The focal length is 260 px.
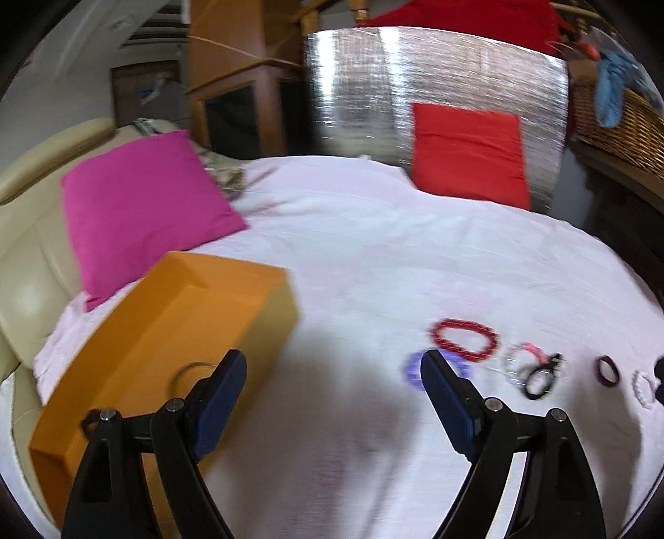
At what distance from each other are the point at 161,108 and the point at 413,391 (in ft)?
15.75

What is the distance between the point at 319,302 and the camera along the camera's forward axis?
0.951 ft

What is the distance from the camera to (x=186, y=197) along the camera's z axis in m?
0.43

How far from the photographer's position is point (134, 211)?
1.179ft

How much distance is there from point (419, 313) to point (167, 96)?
4809mm

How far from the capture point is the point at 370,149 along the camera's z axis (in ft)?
2.93

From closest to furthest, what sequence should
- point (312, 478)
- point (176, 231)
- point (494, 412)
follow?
point (494, 412) → point (312, 478) → point (176, 231)

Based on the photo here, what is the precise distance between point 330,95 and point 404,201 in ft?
2.08

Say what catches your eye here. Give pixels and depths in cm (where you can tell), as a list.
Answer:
- open orange box (174, 332): 25.8 cm
- red cushion (469, 154): 62.7 cm
- magenta pillow (141, 207): 36.9 cm
- cream sofa (25, 249)
- silver foil panel (436, 83): 63.1 cm
- purple bracelet (415, 369)

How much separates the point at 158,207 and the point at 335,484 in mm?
508

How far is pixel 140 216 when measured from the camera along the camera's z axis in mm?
366

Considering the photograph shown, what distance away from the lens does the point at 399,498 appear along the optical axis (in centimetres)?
12.3

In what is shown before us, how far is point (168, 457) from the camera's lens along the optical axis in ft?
0.14

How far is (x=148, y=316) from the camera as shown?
26.9 cm

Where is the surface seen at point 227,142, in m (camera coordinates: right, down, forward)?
(-0.410, -0.562, 0.834)

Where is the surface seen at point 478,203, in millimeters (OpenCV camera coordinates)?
(345, -190, 505)

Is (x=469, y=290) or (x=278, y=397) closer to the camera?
(x=278, y=397)

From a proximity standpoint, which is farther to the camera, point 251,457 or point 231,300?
point 231,300
